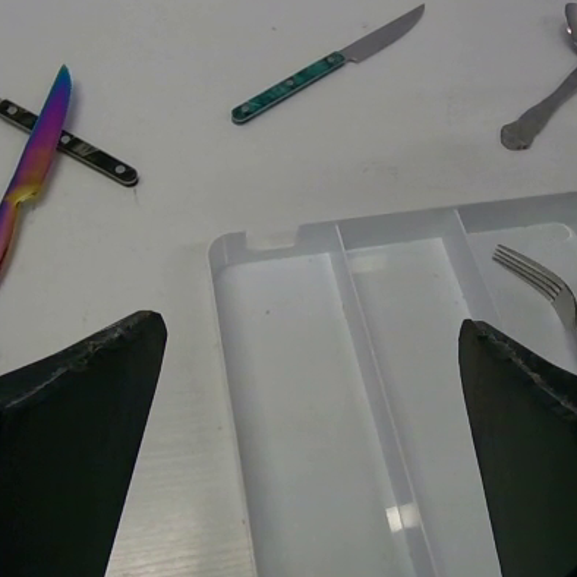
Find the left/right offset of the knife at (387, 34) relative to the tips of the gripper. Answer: Right 53 mm.
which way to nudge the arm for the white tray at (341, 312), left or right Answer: Right.
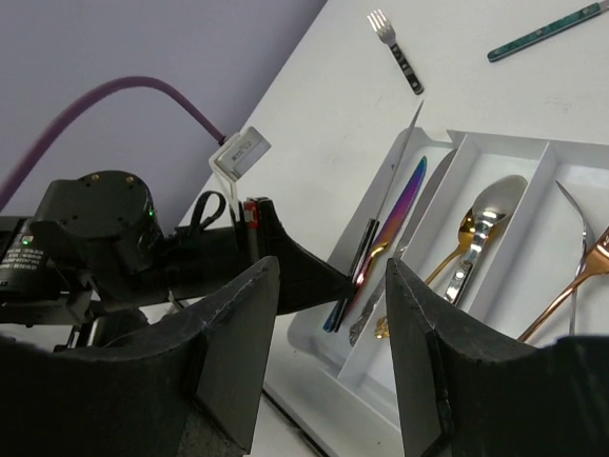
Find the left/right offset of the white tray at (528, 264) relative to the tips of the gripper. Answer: Right 155 mm.
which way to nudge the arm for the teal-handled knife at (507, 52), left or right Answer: Right.
